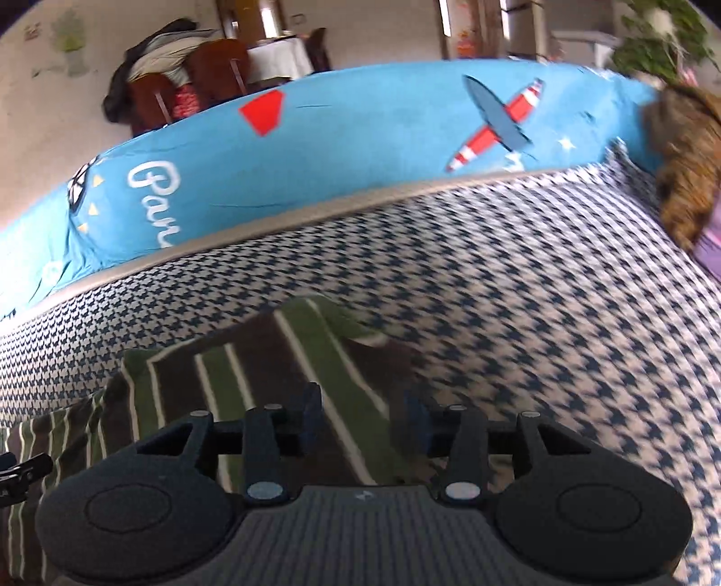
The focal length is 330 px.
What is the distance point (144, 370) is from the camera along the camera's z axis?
0.25 m

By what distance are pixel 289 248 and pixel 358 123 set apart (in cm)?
18.9

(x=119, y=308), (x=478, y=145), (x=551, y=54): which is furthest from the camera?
(x=551, y=54)

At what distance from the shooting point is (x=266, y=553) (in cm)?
4.0

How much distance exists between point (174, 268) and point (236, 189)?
5.29 inches

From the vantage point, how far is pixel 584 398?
188 mm

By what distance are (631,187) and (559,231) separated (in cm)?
25.6

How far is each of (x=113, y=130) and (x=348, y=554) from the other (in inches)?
87.64

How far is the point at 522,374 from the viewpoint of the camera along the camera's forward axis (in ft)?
0.70

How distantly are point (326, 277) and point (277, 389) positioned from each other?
13.4cm

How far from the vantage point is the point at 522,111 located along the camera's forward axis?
0.38 metres

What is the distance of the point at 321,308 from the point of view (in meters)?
0.26

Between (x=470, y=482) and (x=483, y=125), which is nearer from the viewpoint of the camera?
(x=470, y=482)

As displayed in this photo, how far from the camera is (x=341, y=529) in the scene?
46 mm

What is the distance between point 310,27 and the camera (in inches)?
112.30

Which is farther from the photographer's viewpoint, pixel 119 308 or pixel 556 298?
pixel 119 308

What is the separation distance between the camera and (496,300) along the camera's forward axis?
0.27 meters

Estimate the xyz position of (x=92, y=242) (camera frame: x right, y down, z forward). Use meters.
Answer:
(-0.443, -0.115, 0.410)

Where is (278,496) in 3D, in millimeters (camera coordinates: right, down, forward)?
(-15, 34, 54)

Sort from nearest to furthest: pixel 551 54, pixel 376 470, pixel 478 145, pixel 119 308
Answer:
pixel 376 470 < pixel 119 308 < pixel 478 145 < pixel 551 54

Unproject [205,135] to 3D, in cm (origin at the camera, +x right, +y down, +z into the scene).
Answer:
(-21.3, -24.1, 37.4)

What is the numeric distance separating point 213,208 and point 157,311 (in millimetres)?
168

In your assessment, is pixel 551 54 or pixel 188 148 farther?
pixel 551 54
